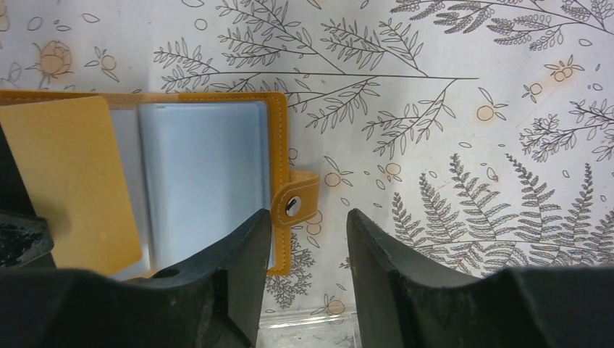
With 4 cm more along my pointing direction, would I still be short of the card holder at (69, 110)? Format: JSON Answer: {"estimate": false}
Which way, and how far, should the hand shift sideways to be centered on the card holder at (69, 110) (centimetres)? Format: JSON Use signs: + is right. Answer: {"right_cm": -9.9}
